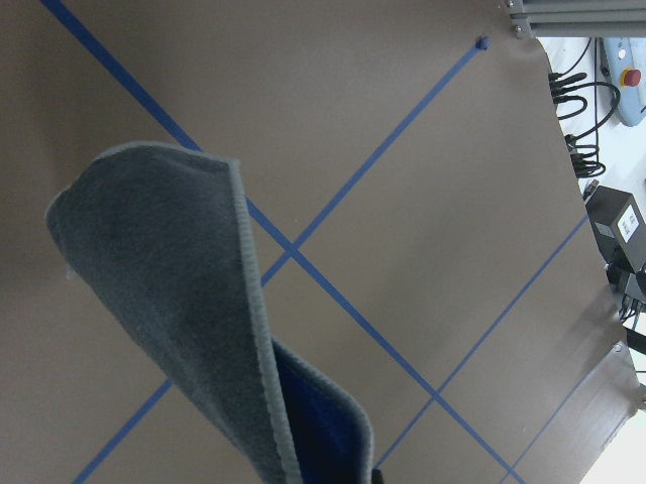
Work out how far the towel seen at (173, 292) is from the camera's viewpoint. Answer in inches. approx. 7.0 inches
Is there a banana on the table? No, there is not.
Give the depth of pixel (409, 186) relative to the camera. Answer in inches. approx. 22.2 inches
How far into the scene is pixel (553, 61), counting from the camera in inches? approx. 28.3 inches
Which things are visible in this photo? A folded or draped piece of cloth, a tabletop marked with blue lines, black cables, a dark box-shaped device and a control with a red button are visible.
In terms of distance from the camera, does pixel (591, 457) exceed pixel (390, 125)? yes
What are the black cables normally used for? Carrying electrical power or signals.
